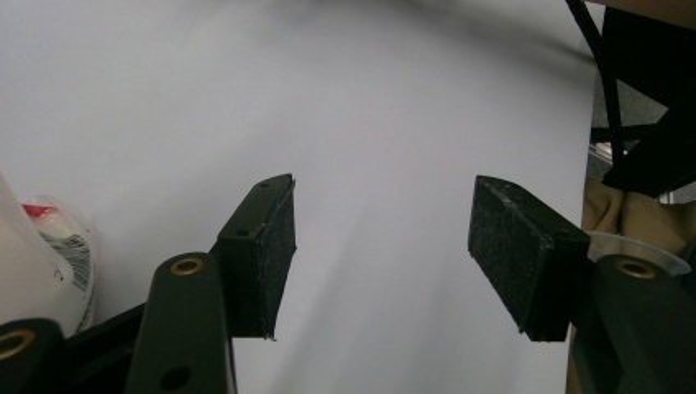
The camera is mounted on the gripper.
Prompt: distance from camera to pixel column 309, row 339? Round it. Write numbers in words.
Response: Seven inches

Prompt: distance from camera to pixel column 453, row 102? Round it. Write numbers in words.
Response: Eleven inches

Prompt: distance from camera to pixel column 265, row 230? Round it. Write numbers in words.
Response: Three inches

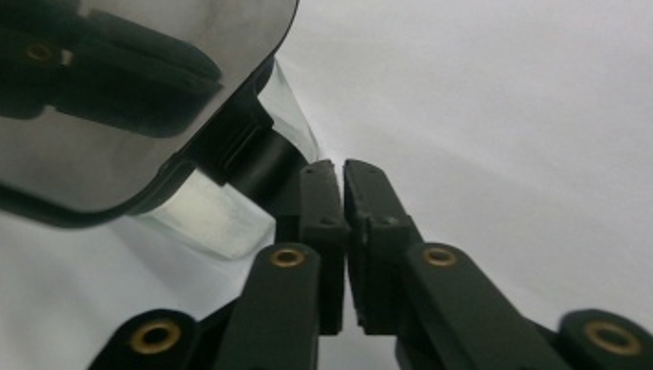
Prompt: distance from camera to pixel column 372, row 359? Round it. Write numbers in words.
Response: Six inches

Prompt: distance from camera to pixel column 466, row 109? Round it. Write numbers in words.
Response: Seven inches

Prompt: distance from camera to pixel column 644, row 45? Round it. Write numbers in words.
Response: Seven inches

